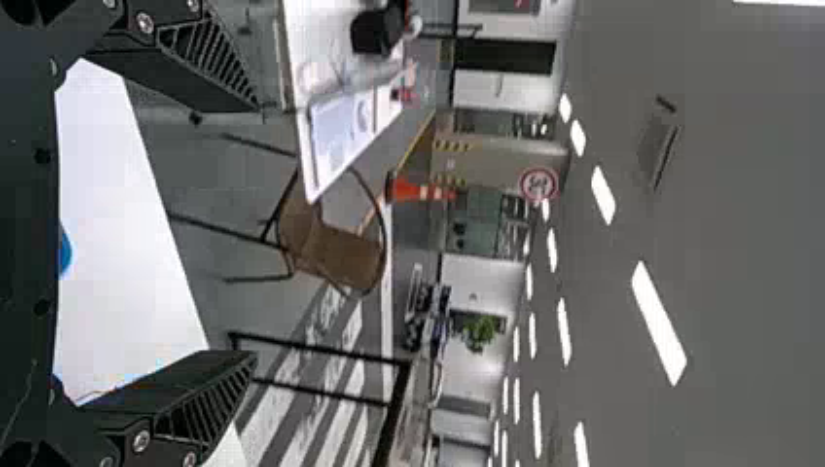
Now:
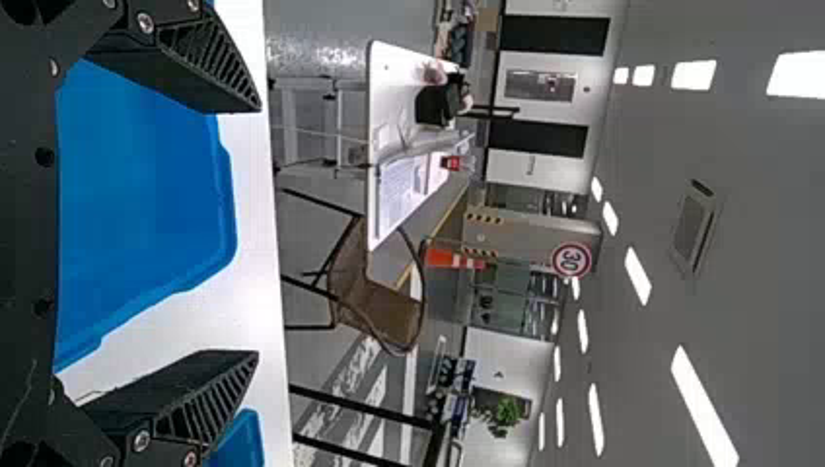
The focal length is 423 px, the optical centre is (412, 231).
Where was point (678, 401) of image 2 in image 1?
[637, 312]
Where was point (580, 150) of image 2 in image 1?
[549, 68]
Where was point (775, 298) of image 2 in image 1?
[728, 213]
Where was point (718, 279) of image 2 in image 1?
[678, 195]
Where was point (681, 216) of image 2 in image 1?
[645, 134]
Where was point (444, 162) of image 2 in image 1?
[394, 94]
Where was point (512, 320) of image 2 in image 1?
[486, 243]
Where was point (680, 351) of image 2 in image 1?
[640, 266]
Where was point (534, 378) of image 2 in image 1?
[508, 296]
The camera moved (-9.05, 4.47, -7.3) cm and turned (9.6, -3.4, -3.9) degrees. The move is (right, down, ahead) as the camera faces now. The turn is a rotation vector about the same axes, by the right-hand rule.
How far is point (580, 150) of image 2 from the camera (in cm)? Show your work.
In image 1: (549, 68)
Lens distortion: small
Without the rotation = (549, 68) rotated by (-9.6, 3.4, 3.9) degrees = (578, 153)
Disparity in y = 153 − 150 = 3 px, too small to triangulate
Estimated depth ≈ 928.7 cm
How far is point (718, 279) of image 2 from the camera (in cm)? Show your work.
In image 1: (678, 195)
Lens distortion: small
Without the rotation = (678, 195) rotated by (-9.6, 3.4, 3.9) degrees = (715, 286)
Disparity in y = 286 − 279 = 7 px, too small to triangulate
Estimated depth ≈ 331.4 cm
